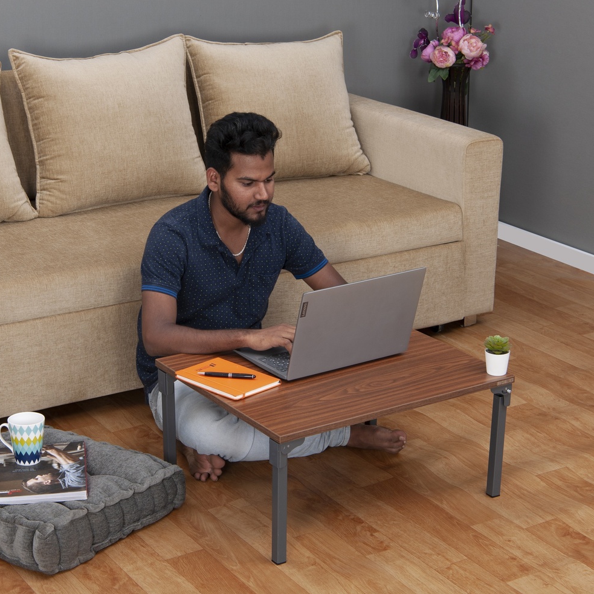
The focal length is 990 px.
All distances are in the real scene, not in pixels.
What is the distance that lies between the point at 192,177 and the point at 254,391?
1.38 m

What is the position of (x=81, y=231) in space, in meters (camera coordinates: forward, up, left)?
(3.12, 0.21, 0.68)

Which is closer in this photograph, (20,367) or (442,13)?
(20,367)

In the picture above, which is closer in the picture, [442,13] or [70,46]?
[70,46]

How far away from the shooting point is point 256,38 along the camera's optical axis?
158 inches

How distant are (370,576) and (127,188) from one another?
1667 millimetres

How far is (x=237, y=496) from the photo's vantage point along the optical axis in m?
2.54

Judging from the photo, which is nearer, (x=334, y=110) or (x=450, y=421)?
(x=450, y=421)

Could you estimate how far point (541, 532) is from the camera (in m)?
2.37

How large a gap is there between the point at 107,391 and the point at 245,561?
2.92 ft

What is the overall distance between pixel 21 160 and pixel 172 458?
1350 millimetres

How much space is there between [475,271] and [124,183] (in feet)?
4.16

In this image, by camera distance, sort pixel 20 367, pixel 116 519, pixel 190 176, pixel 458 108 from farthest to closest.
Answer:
pixel 458 108 → pixel 190 176 → pixel 20 367 → pixel 116 519

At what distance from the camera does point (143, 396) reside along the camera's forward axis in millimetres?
3129

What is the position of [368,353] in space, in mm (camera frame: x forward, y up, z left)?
(2436, -138, -177)

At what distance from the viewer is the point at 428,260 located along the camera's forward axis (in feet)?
11.2

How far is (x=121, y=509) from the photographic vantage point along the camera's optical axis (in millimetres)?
2284

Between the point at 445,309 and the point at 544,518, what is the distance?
1.20 meters

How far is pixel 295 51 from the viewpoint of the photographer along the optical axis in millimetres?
3682

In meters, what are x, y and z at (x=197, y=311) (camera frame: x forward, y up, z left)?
(2.66, -0.04, 0.27)

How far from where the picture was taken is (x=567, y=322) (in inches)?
144

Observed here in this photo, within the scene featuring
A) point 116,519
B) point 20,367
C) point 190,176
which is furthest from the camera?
point 190,176

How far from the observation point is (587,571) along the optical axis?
2.22 m
